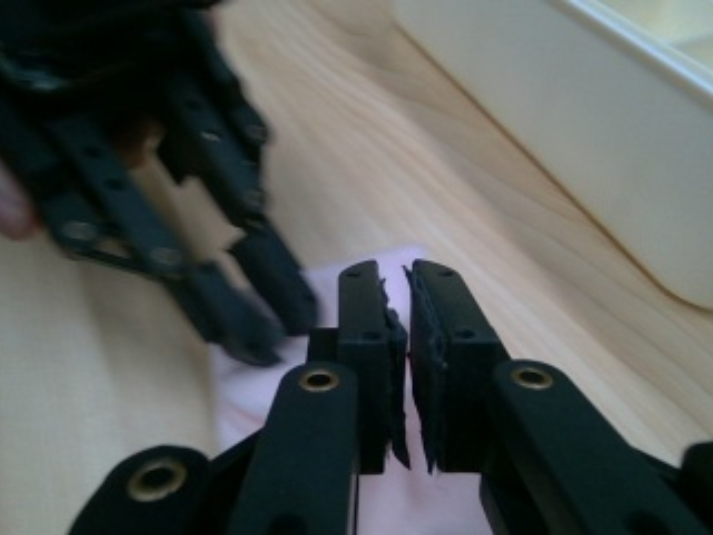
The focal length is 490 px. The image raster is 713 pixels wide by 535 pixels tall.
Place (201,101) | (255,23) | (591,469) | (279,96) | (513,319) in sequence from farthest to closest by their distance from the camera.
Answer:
(255,23) → (279,96) → (513,319) → (201,101) → (591,469)

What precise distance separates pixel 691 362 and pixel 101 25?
0.740ft

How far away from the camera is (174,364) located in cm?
17.1

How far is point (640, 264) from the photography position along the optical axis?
0.668ft

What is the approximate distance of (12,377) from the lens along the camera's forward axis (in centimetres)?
16.6

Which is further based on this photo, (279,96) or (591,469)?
(279,96)

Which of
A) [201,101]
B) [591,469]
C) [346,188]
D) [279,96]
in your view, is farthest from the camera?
[279,96]

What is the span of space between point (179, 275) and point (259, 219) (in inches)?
1.27

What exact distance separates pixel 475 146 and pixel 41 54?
193 millimetres

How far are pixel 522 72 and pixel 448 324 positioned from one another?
0.198 metres

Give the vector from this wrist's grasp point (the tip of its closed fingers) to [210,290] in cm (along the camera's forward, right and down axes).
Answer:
(3.1, -5.1, 0.0)

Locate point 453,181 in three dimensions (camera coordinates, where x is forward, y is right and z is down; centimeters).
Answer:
(23.6, 4.7, -4.2)

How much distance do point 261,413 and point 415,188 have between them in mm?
127

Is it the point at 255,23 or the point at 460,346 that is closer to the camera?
the point at 460,346

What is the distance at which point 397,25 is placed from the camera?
0.333 meters

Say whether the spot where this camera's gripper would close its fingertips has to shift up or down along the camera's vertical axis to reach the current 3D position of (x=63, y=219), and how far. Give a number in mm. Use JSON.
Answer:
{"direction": "up", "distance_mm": 20}

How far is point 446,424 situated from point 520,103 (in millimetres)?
211

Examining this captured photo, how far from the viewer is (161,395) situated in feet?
0.537

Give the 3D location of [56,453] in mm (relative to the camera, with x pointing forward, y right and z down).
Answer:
(151, -94, 59)

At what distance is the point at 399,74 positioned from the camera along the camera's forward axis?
0.295m

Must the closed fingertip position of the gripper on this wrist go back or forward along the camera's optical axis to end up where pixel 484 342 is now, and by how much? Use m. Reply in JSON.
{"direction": "back", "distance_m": 0.048}

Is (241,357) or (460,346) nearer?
(460,346)

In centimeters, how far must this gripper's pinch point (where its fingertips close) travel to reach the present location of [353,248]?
9.6

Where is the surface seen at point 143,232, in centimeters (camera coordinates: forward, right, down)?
(13.8, -6.1, -1.0)

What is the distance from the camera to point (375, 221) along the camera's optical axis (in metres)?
0.218

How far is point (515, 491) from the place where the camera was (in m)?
0.062

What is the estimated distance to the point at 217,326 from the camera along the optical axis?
0.147 metres
